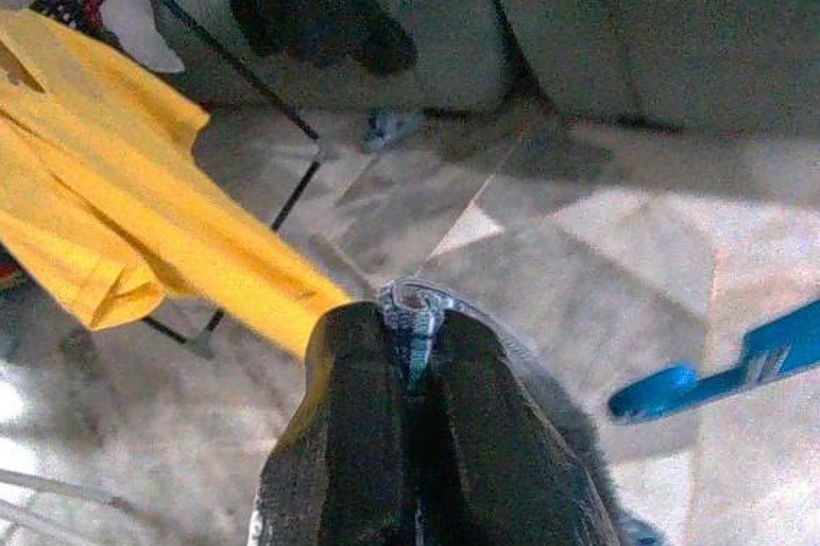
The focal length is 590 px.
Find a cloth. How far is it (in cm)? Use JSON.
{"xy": [304, 5], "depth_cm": 67.0}
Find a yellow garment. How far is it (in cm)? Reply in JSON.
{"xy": [73, 142], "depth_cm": 55.0}
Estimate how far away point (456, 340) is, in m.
0.08
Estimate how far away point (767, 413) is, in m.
0.72
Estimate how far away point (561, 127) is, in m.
1.04
